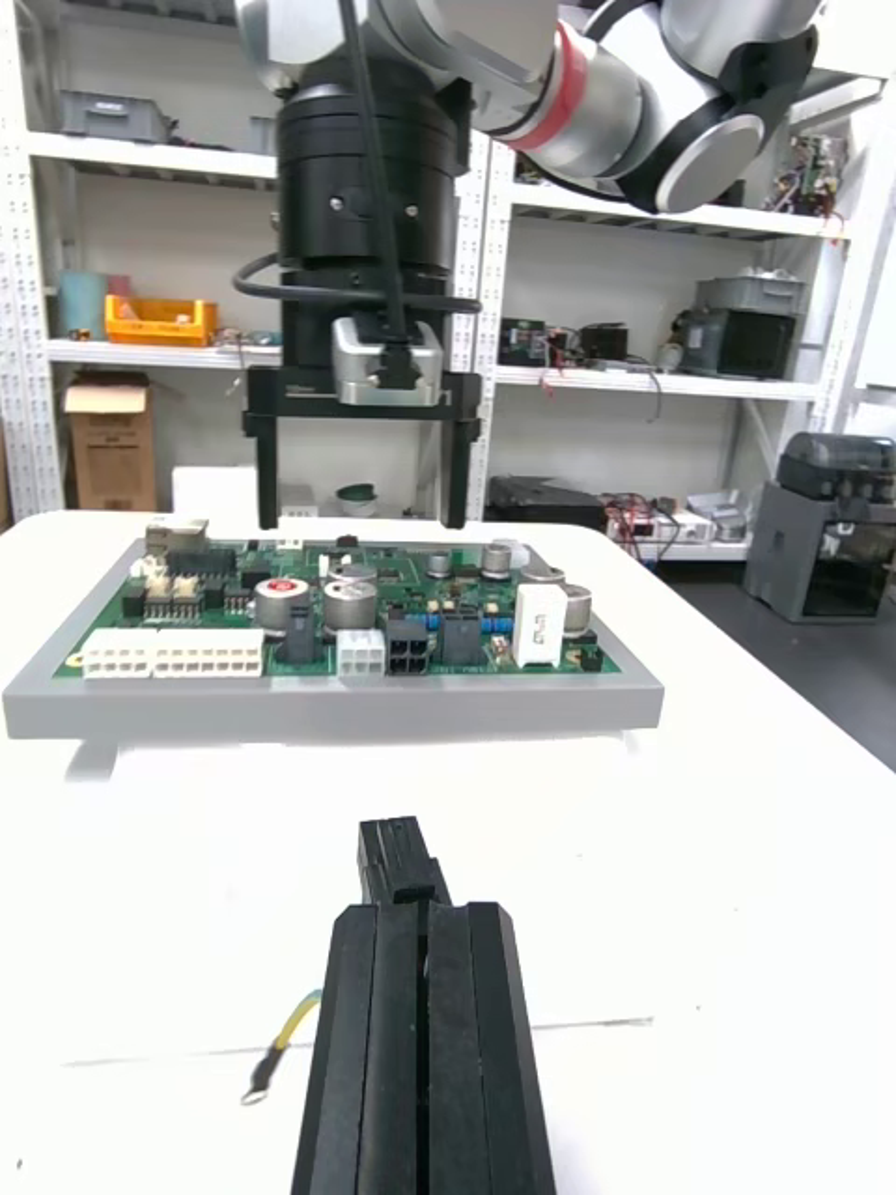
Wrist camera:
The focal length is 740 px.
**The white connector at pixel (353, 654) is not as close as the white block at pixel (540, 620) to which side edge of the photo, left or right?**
right

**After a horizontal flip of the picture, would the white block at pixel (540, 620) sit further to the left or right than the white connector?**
left

